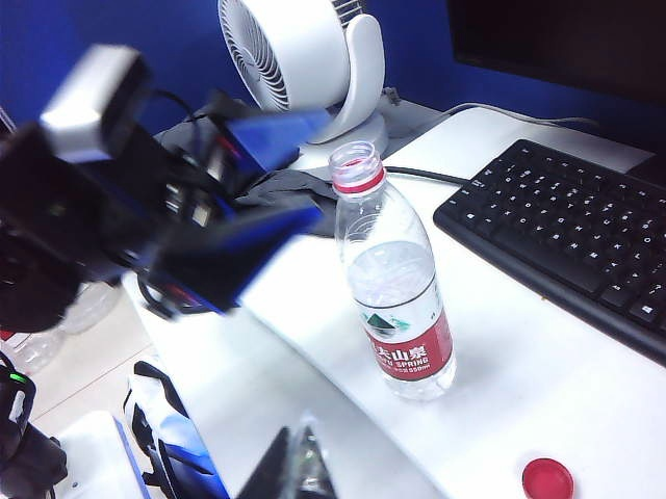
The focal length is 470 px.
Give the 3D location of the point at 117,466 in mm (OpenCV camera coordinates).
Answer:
(-227, 224, 487)

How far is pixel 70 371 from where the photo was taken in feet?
5.464

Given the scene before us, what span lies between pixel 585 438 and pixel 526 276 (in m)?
0.153

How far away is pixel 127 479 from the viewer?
1.556 ft

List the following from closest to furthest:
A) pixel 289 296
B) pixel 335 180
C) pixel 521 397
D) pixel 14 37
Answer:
pixel 335 180
pixel 521 397
pixel 289 296
pixel 14 37

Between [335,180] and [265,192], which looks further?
[265,192]

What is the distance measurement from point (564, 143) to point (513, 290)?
0.828 feet

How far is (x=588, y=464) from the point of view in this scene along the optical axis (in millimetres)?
332

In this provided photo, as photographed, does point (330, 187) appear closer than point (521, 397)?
No

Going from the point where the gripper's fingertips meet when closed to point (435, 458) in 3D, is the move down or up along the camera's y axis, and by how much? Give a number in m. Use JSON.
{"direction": "down", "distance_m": 0.123}

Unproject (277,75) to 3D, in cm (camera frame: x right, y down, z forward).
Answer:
(-8.3, -23.1, 63.5)

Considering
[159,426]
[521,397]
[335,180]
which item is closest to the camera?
[335,180]

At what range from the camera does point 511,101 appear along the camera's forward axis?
2.272 ft

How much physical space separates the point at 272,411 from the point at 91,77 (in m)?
0.336

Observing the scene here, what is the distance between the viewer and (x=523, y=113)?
2.250ft

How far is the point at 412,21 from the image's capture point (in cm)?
77.3

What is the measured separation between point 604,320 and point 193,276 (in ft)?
1.085

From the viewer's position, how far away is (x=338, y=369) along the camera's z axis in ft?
1.441

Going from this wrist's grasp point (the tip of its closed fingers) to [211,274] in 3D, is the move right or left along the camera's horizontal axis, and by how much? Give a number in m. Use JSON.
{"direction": "left", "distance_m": 0.059}

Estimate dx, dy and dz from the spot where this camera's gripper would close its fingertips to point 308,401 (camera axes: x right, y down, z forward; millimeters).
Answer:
(-20, 110, 356)

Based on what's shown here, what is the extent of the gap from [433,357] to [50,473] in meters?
0.403

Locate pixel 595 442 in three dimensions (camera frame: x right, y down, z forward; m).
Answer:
(0.184, 0.140, 0.341)

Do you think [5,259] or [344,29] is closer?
[5,259]

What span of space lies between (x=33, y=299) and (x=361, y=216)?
22.0cm

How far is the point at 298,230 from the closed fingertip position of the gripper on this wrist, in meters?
0.162

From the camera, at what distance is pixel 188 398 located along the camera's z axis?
496 mm

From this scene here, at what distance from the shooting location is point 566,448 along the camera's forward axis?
1.126 ft
